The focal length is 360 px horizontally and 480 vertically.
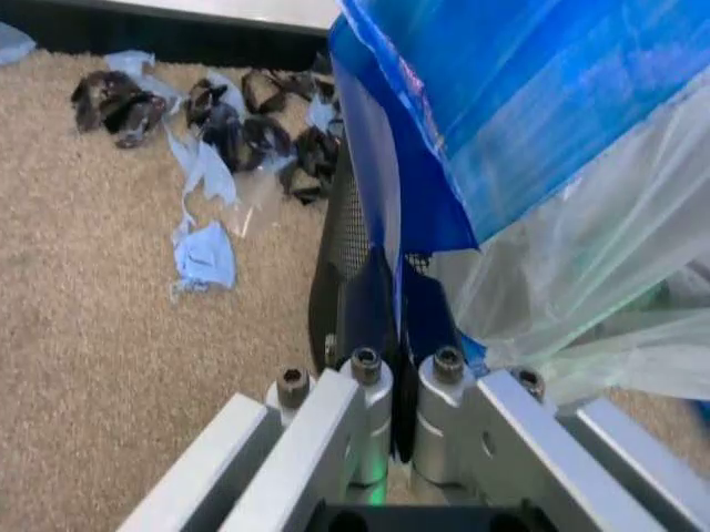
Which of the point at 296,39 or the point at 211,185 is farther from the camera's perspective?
the point at 296,39

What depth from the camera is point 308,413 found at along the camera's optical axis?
0.07 metres

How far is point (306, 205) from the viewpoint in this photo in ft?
1.40

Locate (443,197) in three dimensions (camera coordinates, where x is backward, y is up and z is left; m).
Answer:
(-0.101, 0.015, -0.025)

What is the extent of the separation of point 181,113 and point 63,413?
0.851 ft

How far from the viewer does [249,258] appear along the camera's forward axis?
14.89 inches

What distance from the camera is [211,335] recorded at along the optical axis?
33.6 cm

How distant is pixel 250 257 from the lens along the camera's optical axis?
379 millimetres

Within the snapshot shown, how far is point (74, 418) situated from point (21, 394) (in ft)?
0.13

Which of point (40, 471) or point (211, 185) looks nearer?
point (40, 471)

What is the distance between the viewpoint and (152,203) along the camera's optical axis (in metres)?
0.37

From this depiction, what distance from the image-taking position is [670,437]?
0.44 metres

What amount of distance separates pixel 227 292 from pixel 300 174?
0.14m

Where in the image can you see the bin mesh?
(332, 254)

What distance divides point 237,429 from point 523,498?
55 millimetres

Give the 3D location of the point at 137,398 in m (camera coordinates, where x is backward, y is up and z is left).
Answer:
(-0.295, -0.081, 0.179)

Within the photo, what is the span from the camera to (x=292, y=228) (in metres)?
0.41

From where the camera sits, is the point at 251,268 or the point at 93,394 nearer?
the point at 93,394
